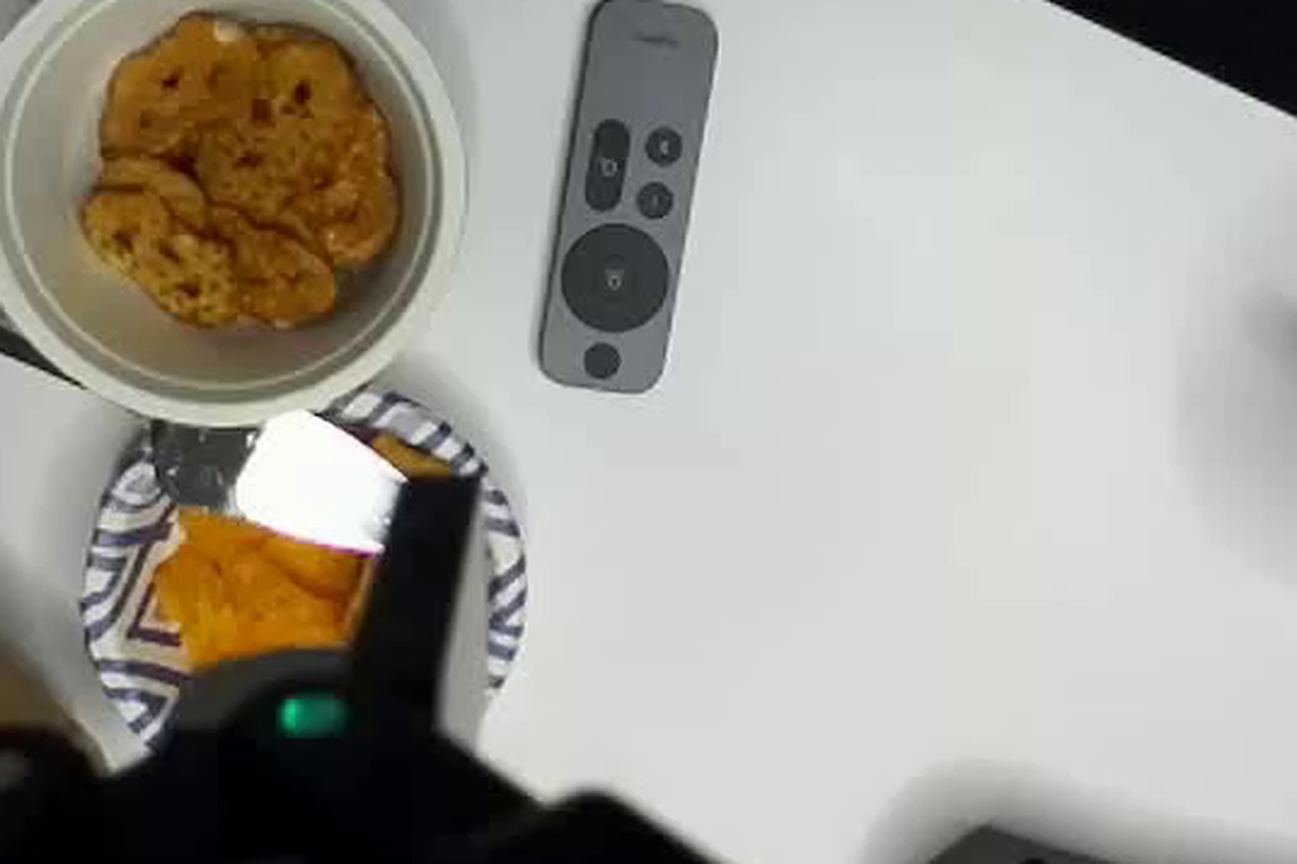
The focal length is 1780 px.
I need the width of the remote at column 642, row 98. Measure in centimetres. Approx. 4.7 cm.
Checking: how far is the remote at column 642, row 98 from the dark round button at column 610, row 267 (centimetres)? Approx. 6.2 cm.
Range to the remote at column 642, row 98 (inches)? Approx. 24.8 in.
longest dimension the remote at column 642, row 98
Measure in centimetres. Approx. 14.0 cm.
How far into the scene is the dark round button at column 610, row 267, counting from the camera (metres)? Approx. 0.639 m.
